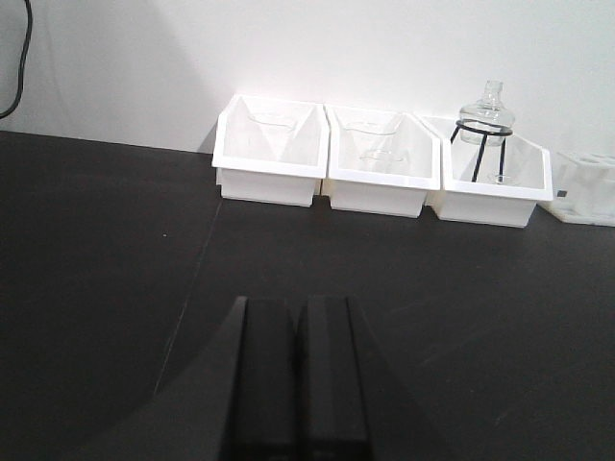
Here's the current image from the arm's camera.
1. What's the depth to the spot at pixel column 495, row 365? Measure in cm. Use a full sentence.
The spot at pixel column 495, row 365 lies at roughly 40.2 cm from the camera.
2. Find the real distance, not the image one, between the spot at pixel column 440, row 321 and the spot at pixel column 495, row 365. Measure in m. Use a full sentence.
Taking depth into account, the spot at pixel column 440, row 321 and the spot at pixel column 495, row 365 are 0.064 m apart.
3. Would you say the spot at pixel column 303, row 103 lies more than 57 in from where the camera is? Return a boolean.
False
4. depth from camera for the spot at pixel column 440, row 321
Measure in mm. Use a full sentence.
The distance between the lens and the spot at pixel column 440, row 321 is 452 mm.
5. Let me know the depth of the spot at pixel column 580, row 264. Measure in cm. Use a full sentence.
The depth of the spot at pixel column 580, row 264 is 60.4 cm.
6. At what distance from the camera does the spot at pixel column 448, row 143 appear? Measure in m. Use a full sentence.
The distance between the lens and the spot at pixel column 448, row 143 is 0.677 m.
